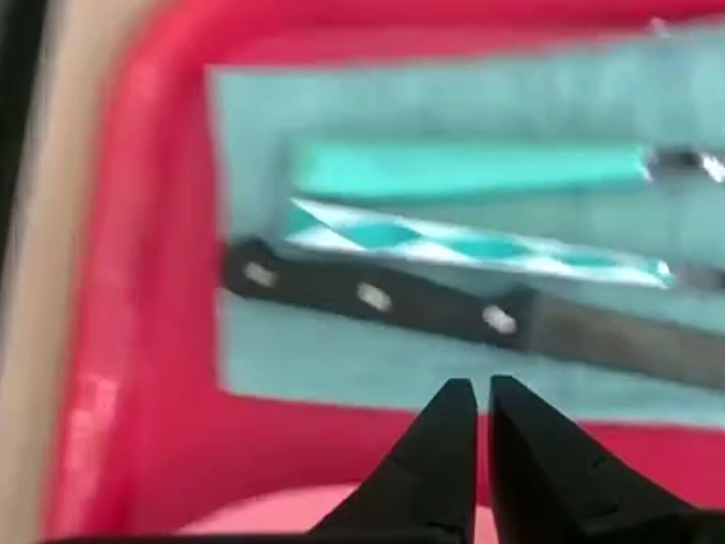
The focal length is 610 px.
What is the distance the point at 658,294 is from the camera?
0.17 m

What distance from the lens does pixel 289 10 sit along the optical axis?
21.7 centimetres

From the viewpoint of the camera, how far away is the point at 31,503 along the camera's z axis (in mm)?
234

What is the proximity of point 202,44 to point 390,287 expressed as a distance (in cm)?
10.9

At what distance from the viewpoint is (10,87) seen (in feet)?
0.85

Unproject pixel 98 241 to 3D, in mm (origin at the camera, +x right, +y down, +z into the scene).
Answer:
(-89, -10, 216)

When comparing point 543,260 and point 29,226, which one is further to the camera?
point 29,226

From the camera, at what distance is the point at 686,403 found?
0.538 feet

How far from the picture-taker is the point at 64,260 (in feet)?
0.80

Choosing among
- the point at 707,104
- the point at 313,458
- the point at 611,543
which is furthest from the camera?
the point at 313,458

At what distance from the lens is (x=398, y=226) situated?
19.3cm

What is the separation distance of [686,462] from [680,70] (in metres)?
0.12

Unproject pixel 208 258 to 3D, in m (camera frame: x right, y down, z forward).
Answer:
(-0.054, -0.004, 0.222)

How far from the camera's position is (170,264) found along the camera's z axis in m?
0.23

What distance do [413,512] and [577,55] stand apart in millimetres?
172

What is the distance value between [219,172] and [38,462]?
128 millimetres

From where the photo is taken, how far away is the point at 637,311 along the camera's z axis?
0.565ft

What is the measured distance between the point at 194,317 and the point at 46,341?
2.53 inches

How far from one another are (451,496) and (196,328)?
17.2cm

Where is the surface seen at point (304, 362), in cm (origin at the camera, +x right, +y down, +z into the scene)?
(-1.9, 3.0, 20.5)

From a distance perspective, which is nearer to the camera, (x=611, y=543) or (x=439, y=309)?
(x=611, y=543)

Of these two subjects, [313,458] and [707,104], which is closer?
[707,104]

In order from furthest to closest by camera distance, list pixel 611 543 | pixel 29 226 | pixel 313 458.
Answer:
1. pixel 29 226
2. pixel 313 458
3. pixel 611 543
